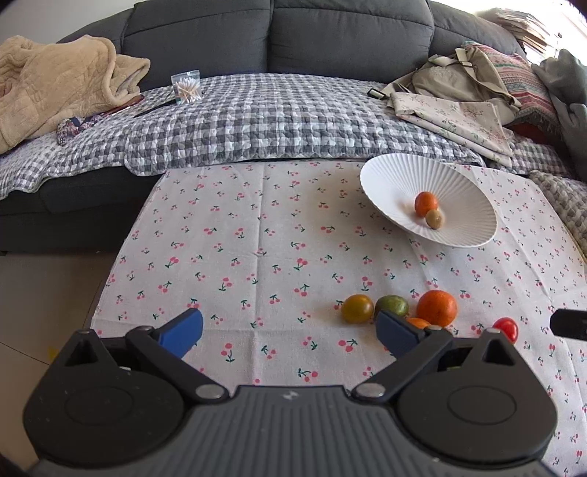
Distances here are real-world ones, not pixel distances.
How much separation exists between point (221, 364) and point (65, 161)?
0.626m

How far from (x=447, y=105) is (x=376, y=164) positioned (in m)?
0.419

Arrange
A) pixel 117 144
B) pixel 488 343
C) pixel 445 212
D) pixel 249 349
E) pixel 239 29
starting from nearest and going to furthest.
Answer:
1. pixel 488 343
2. pixel 249 349
3. pixel 445 212
4. pixel 117 144
5. pixel 239 29

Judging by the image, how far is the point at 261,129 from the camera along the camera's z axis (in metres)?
0.462

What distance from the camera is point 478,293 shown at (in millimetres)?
273

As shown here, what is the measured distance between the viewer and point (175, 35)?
706 millimetres

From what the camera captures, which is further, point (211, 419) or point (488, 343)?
point (488, 343)

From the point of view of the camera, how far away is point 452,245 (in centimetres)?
26.9

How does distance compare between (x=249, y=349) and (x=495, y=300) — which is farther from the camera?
(x=495, y=300)

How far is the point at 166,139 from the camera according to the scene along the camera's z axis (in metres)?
0.460

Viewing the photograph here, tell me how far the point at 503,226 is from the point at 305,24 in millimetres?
865

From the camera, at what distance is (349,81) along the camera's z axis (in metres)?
0.769

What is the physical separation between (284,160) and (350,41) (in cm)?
62.2

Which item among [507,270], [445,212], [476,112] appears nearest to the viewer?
[507,270]

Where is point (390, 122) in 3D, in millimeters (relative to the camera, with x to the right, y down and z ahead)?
(204, -252, 488)

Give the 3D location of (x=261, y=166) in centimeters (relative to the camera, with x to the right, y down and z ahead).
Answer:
(-5.0, -13.9, 45.7)

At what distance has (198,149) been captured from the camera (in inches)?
18.03

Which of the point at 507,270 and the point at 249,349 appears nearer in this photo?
the point at 249,349

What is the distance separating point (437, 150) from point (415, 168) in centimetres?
11.6

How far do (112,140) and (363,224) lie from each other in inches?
21.44

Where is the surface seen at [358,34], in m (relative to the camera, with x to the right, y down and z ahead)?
(0.232, -0.717, 0.696)

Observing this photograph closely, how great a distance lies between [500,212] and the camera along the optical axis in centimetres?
37.8

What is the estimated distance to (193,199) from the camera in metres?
0.401
